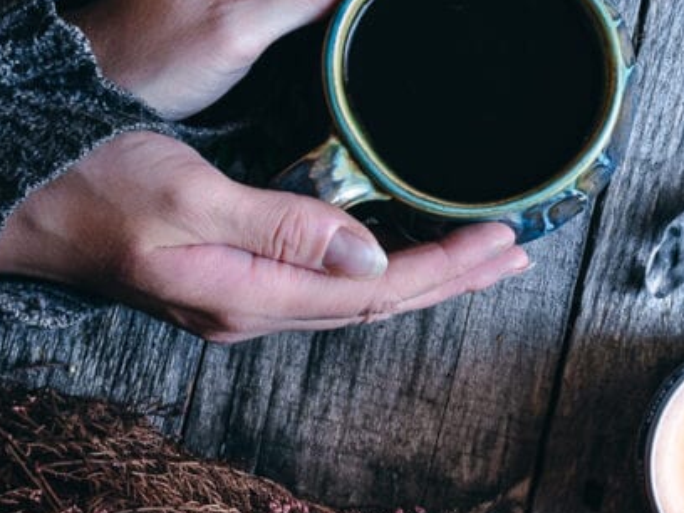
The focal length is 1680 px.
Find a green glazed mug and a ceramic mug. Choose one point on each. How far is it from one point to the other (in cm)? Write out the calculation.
Green glazed mug: at (471, 88), depth ≈ 50.3 cm
Ceramic mug: at (409, 202), depth ≈ 48.4 cm
Difference across the image ≈ 3.8 cm
Depth difference = 50.3 - 48.4 = 1.9 cm
Total distance = √(difference across the image² + depth difference²) = √(3.8² + 1.9²) = 4.2 cm
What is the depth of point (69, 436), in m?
0.584
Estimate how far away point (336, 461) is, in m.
0.610
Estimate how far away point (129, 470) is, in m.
0.567
